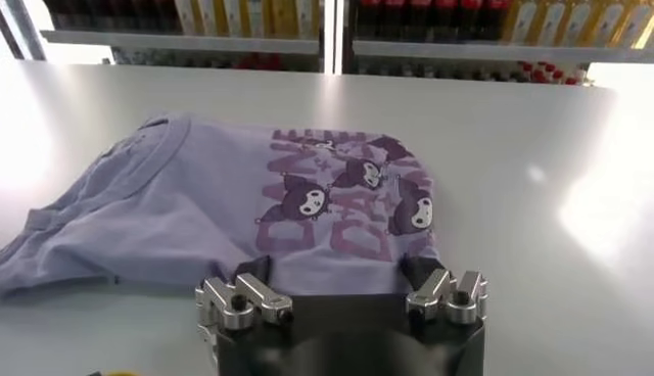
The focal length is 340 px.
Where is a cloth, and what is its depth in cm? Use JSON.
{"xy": [205, 195], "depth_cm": 24.8}
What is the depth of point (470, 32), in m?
0.976
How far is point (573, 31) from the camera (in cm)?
94.0
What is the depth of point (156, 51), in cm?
128.1
